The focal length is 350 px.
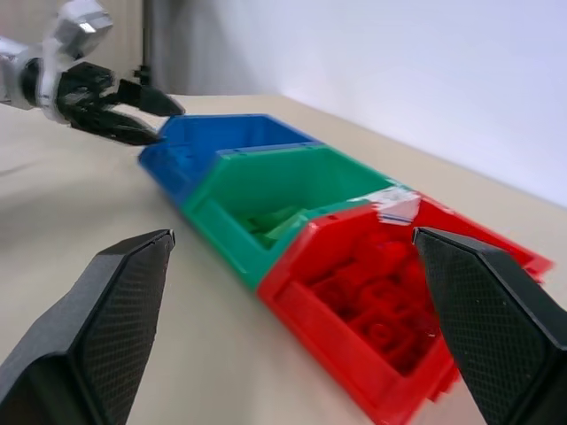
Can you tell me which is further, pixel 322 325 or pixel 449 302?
pixel 322 325

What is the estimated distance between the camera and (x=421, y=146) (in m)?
0.723

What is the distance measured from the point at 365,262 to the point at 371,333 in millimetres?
63

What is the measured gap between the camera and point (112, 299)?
0.065 metres

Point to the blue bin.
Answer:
[230, 134]

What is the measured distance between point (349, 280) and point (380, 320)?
0.038m

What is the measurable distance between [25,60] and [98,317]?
14.15 inches

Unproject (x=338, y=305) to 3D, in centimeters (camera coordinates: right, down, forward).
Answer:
(4.1, 6.5, 24.3)

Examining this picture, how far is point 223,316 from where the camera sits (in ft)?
0.817

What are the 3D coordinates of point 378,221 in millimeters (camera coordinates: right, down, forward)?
(81, 8, 286)

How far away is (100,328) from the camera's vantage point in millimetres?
61

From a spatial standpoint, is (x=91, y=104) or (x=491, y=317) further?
(x=91, y=104)

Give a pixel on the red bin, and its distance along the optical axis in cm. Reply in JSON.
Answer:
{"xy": [354, 336], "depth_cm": 20.5}

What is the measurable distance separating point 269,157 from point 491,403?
29.1cm

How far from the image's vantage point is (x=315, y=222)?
0.243 metres

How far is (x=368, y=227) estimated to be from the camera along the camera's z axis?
28.1 centimetres

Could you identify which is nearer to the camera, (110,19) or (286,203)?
(110,19)

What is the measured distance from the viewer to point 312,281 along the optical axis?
0.259m

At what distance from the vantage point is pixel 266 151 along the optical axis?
1.113 feet
